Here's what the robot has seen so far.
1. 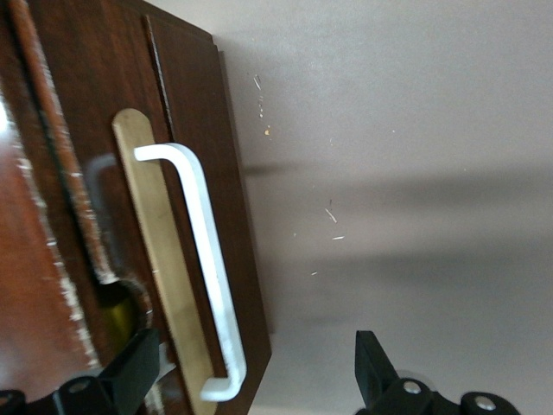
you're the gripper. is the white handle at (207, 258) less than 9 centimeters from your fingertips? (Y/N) Y.
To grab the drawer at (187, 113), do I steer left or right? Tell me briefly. The drawer at (187, 113)? left.
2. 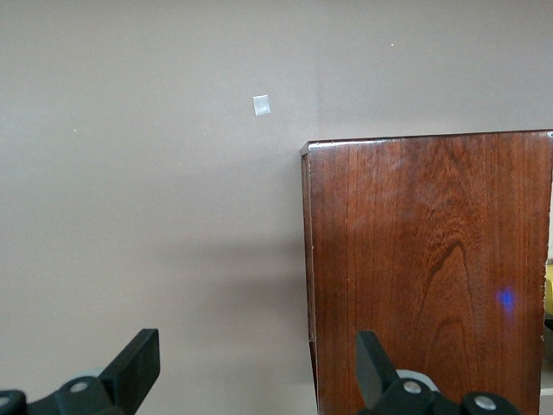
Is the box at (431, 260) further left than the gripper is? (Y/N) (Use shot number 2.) N.
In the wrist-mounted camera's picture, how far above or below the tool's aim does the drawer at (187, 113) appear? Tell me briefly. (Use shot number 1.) Just 12.6 centimeters up.
